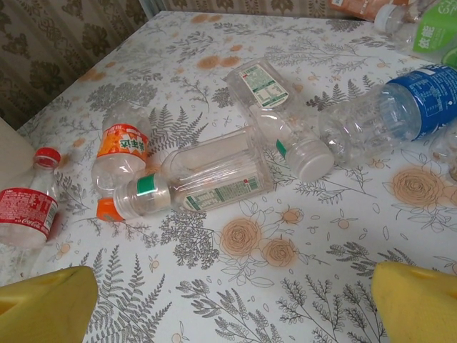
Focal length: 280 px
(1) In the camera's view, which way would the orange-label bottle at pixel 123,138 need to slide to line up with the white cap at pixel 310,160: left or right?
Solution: Right.
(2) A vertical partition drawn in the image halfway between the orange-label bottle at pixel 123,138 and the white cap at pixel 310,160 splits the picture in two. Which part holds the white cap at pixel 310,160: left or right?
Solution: Right.
